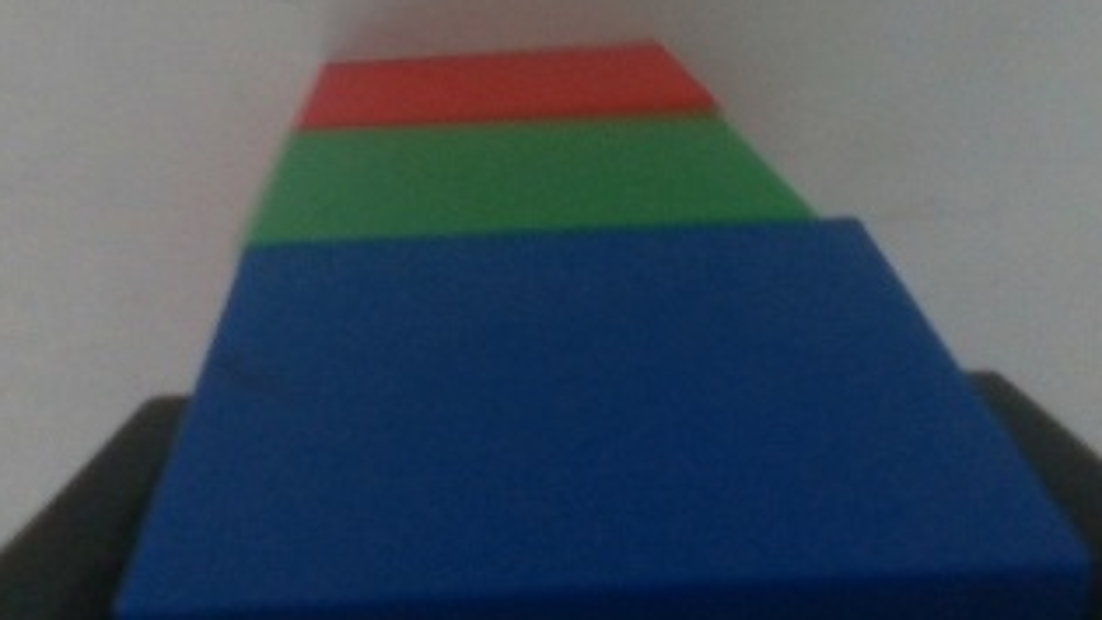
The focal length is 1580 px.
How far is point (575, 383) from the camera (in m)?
0.122
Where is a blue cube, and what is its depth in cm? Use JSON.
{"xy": [599, 488], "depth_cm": 10.7}
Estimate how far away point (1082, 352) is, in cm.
24.8
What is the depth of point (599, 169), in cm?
18.0
